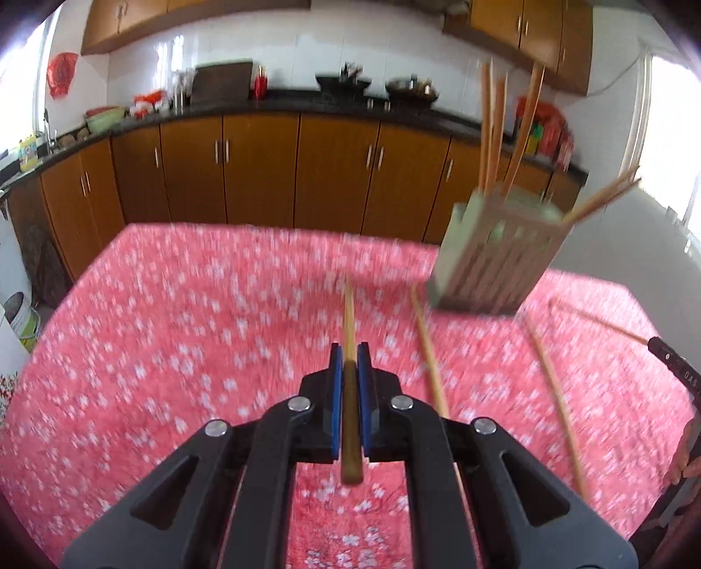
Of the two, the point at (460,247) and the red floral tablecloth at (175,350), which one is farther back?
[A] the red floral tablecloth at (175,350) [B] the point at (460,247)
[B] the point at (460,247)
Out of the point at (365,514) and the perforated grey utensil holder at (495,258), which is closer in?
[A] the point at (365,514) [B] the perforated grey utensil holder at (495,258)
[A] the point at (365,514)
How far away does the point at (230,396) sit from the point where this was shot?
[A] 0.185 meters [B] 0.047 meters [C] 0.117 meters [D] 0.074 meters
[A] 0.185 meters
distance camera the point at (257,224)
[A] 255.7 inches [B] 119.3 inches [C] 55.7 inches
[C] 55.7 inches
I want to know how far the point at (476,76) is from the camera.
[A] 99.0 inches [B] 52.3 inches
[B] 52.3 inches
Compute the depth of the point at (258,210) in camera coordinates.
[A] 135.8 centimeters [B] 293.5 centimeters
[A] 135.8 centimeters
